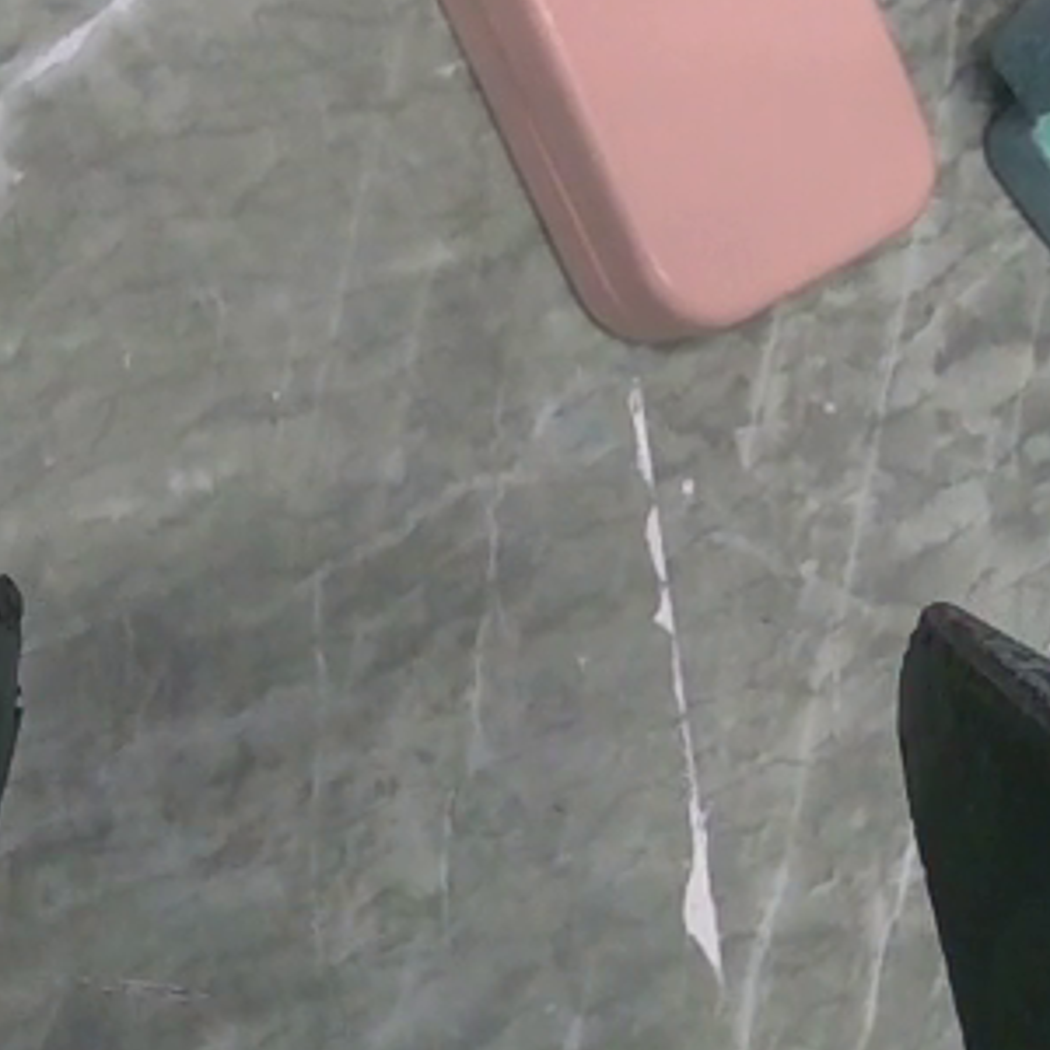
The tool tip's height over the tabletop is 10.9 centimetres.
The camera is 24.8 centimetres above the tabletop.
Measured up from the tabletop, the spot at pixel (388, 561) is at 0.0 centimetres.
